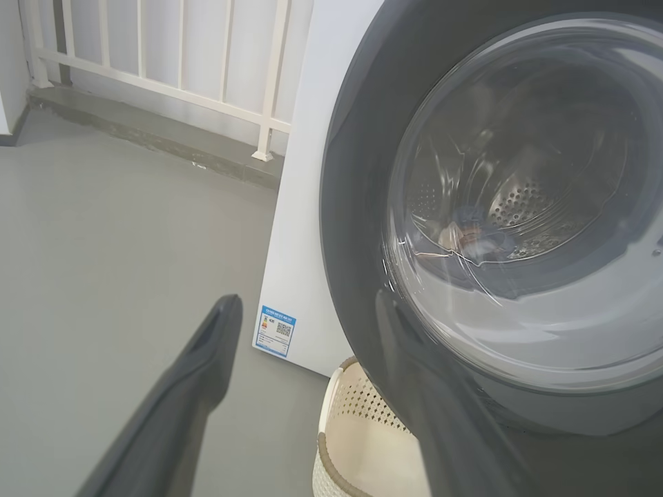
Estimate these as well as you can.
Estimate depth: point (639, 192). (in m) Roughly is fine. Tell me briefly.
The distance between the lens and point (639, 192) is 0.39 m.
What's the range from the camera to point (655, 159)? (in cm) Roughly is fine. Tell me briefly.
Point (655, 159) appears at a camera distance of 37 cm.
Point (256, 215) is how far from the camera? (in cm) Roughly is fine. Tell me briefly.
From the lens, point (256, 215) is about 111 cm away.
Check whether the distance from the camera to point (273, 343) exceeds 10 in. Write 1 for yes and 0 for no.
1
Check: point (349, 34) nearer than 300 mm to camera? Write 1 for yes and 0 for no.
0
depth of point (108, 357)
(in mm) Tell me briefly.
Point (108, 357) sits 582 mm from the camera.
